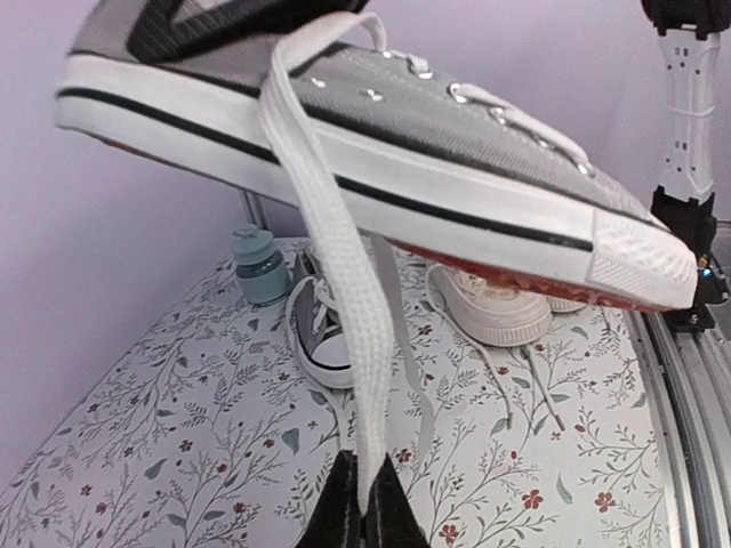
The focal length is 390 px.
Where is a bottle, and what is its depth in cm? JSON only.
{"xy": [263, 274], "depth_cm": 56.2}
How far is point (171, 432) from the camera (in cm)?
38.8
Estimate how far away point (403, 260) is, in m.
0.630
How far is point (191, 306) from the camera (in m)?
0.628
